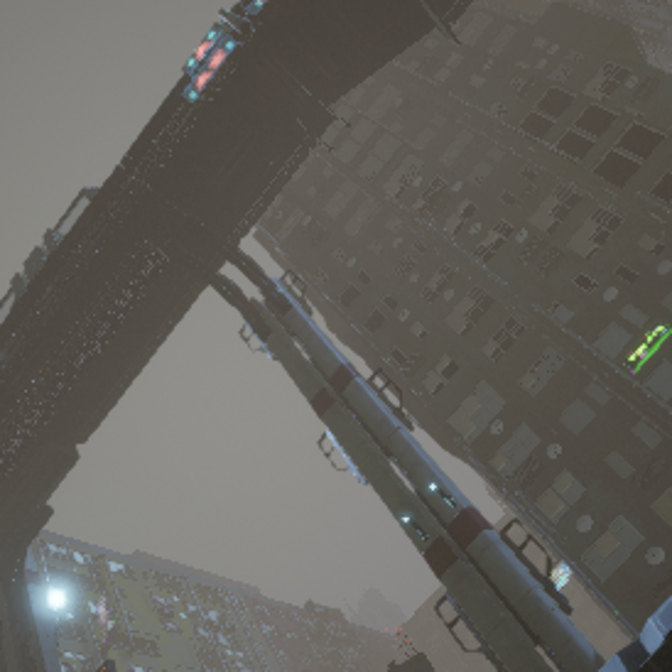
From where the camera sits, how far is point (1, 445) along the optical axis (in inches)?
1446

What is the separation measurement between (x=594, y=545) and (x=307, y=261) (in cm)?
2535

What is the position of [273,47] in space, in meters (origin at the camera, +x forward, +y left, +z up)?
(34.78, 2.09, 11.05)

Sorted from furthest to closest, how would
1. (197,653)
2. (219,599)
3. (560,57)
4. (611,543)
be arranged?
(219,599) → (197,653) → (560,57) → (611,543)

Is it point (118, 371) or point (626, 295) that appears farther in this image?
point (118, 371)

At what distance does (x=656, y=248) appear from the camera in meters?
31.4

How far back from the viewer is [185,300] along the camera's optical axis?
3772 cm

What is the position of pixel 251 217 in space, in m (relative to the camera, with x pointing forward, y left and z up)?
(37.76, 3.43, 4.93)

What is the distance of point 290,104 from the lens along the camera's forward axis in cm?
3673

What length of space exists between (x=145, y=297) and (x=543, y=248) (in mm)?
17359

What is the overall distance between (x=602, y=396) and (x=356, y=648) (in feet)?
182

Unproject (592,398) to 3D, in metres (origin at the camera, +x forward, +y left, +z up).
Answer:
(29.77, -10.12, -2.47)

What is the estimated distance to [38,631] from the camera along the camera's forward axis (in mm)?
35965

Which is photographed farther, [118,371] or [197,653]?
[197,653]

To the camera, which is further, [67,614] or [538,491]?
[67,614]

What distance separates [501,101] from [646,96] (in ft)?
24.2

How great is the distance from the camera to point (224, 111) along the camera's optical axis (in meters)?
34.9

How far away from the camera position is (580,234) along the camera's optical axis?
113 ft

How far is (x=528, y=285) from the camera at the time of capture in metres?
33.0

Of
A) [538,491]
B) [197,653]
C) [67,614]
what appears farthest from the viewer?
[197,653]

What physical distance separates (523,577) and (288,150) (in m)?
22.7

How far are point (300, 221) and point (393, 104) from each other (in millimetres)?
9248

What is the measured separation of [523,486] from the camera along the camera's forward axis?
27889mm
